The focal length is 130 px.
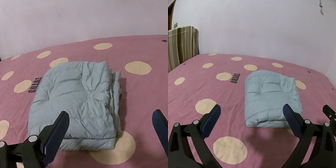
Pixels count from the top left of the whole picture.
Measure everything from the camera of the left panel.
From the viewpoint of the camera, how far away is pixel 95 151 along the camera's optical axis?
10.06 inches

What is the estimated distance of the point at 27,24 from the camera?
878mm

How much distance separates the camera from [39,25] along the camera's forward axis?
34.34 inches

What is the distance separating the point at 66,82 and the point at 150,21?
704mm

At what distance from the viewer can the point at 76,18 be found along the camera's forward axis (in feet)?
2.614

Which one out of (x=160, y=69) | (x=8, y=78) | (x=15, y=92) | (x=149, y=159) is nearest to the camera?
(x=149, y=159)

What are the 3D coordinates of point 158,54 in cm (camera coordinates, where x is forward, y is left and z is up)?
(51.5, -34.8, 14.1)

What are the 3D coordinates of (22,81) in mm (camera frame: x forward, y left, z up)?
(611, 329, 9)

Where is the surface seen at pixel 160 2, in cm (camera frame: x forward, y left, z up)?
(57.9, -46.5, 53.2)

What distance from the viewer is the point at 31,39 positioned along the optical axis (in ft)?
3.137

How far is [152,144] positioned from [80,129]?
0.536ft

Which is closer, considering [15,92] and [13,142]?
[13,142]

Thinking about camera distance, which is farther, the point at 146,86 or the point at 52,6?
the point at 52,6

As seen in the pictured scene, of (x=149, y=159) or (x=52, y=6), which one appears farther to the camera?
(x=52, y=6)

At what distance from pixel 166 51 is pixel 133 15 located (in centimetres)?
34.6

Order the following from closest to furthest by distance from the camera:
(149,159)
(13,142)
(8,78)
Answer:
(149,159) → (13,142) → (8,78)

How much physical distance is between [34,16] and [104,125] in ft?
3.085

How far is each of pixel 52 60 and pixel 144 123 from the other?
1.968ft

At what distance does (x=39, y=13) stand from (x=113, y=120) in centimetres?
91.3

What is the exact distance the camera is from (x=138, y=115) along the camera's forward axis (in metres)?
0.300

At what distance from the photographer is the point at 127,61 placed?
522mm

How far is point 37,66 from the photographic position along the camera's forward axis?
0.716m

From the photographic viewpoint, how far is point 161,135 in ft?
0.288
